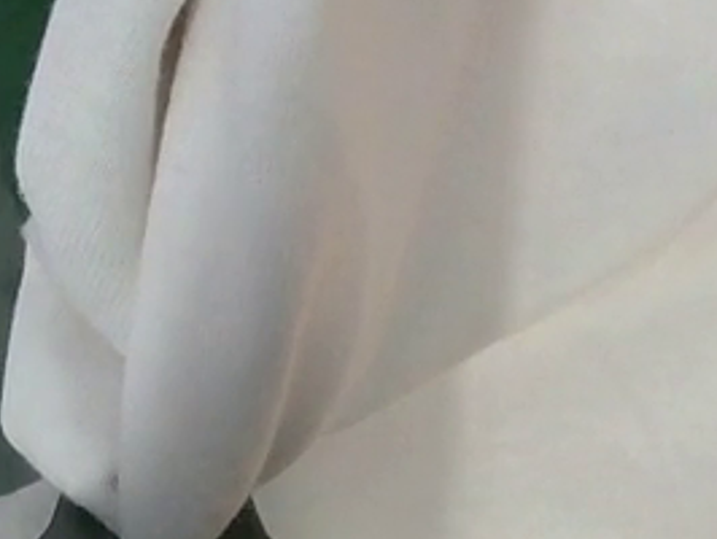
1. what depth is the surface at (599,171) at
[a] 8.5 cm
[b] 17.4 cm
[b]
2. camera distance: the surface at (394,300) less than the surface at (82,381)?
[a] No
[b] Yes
[a]
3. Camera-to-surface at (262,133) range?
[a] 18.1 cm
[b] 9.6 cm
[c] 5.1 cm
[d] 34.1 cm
[b]
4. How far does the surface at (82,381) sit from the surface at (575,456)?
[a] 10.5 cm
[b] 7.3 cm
[a]
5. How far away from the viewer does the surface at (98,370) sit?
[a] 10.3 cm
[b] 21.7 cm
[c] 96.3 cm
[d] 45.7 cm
[a]
